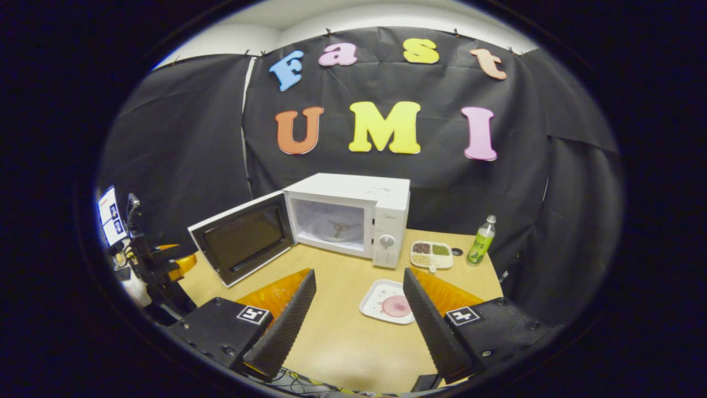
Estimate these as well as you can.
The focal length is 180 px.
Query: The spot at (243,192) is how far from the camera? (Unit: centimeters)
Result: It's 86.6 centimeters away.
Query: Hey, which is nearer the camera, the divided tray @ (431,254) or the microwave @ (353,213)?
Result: The divided tray is in front.
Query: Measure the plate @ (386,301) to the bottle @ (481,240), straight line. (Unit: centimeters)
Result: Approximately 36.3 centimeters.
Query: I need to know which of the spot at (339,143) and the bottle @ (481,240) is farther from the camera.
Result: It's the spot at (339,143).
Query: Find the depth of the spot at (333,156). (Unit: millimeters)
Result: 882 millimeters, roughly.
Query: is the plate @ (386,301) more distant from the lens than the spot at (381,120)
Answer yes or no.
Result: no
